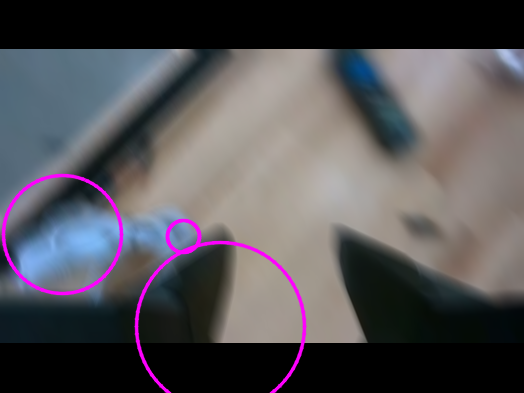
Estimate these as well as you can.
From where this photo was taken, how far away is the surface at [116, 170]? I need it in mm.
264 mm.
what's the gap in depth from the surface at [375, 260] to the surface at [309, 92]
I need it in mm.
218 mm.
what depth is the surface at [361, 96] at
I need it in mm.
278 mm.
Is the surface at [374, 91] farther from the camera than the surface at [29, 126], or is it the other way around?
The surface at [29, 126].
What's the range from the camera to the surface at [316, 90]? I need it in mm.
297 mm.
